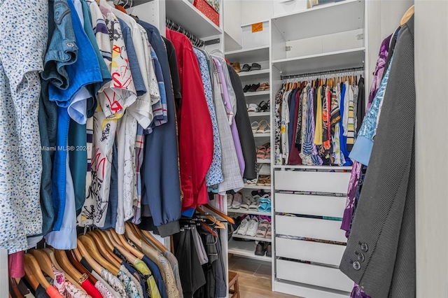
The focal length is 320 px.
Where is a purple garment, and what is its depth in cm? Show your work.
Pixel: (356, 164)
Opposite edges: (346, 236), (390, 35)
Span in the image = √((390 − 346)² + (236 − 35)²) = 206 px
Real span ≈ 83.9 cm
Distance = focal length × real span / span in the image = 320 × 83.9 / 206 = 130.3 cm
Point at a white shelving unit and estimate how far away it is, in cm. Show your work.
Pixel: (258, 138)
Opposite edges: (252, 258), (256, 48)
Span in the image = √((256 − 252)² + (258 − 48)²) = 210 px
Real span ≈ 204.8 cm
Distance = focal length × real span / span in the image = 320 × 204.8 / 210 = 312.1 cm
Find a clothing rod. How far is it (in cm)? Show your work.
Pixel: (323, 73)
Opposite edges: (281, 77), (363, 68)
Span in the image = √((363 − 281)² + (77 − 68)²) = 82 px
Real span ≈ 71.3 cm
Distance = focal length × real span / span in the image = 320 × 71.3 / 82 = 278.2 cm
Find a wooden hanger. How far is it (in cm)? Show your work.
Pixel: (61, 269)
Opposite edges: (43, 248), (85, 293)
Span in the image = √((85 − 43)² + (293 − 248)²) = 62 px
Real span ≈ 22.3 cm
Distance = focal length × real span / span in the image = 320 × 22.3 / 62 = 115.1 cm
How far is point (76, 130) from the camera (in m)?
1.040
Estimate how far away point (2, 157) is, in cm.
83.5
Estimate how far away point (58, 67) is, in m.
0.897
